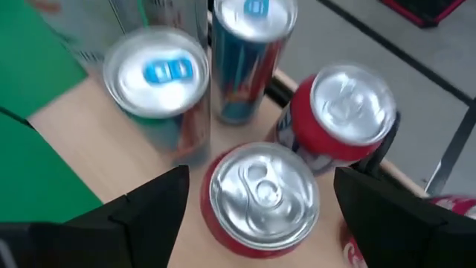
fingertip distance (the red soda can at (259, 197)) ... 0.9 cm.
